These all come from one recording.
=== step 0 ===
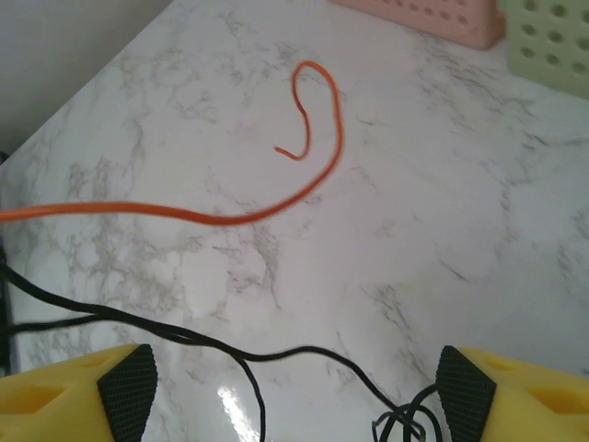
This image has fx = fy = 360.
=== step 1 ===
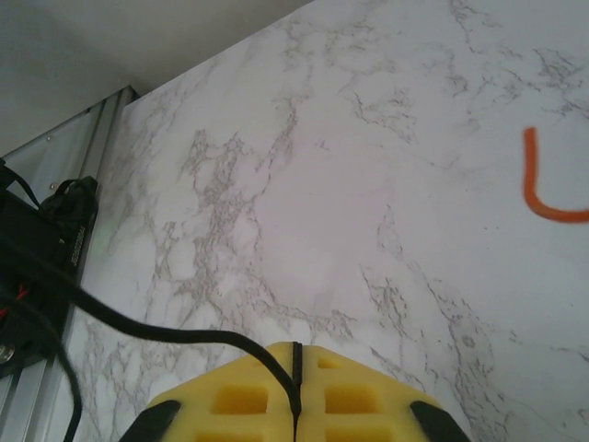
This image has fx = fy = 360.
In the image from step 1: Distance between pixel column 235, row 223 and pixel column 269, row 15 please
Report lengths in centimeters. ~37.4 centimeters
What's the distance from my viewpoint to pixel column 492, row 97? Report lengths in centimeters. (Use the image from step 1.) ~22.8 centimeters
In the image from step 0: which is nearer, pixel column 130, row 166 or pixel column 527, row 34 Pixel column 527, row 34
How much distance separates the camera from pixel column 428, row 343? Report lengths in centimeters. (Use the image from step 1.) ~15.8 centimeters
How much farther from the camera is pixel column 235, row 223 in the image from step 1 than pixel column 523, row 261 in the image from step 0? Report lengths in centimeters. 7.4 centimeters
